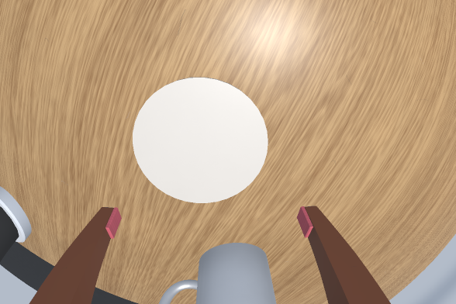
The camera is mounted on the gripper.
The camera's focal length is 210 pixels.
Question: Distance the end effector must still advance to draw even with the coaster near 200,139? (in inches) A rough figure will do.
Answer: 2 inches

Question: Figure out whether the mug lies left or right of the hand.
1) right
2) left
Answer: 1)

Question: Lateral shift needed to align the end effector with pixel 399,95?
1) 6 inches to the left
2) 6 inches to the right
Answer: 2)

